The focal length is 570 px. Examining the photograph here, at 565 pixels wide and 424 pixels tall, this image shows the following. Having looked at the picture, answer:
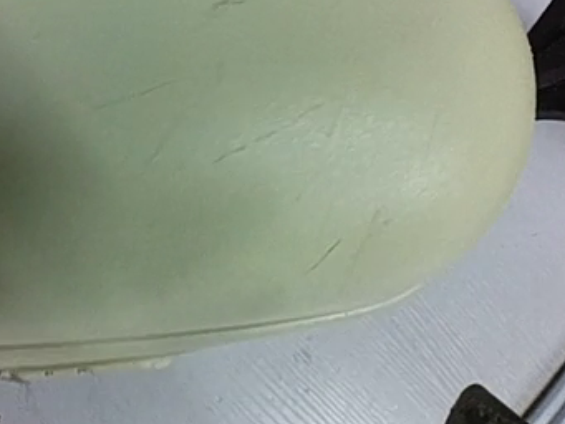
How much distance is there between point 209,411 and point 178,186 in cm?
23.6

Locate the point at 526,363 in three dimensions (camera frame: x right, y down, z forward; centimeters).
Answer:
(17.4, 11.1, 37.3)

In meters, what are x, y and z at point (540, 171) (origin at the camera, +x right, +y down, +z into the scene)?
(0.202, -0.027, 0.411)

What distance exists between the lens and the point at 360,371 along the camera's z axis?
356mm

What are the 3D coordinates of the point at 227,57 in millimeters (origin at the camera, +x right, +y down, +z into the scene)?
(-14, -40, 142)

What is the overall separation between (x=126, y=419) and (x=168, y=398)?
2.9 cm

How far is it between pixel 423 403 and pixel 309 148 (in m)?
0.27

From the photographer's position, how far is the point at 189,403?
33.5cm

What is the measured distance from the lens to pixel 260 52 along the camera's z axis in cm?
14.4

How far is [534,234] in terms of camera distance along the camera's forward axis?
0.40 m

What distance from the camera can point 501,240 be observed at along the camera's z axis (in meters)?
0.39

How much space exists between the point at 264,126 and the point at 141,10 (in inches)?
1.81

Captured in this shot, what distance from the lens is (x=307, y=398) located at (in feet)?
1.14

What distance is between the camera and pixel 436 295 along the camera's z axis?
37.5cm

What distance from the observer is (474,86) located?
0.505 ft

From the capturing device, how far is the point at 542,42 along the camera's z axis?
239 millimetres
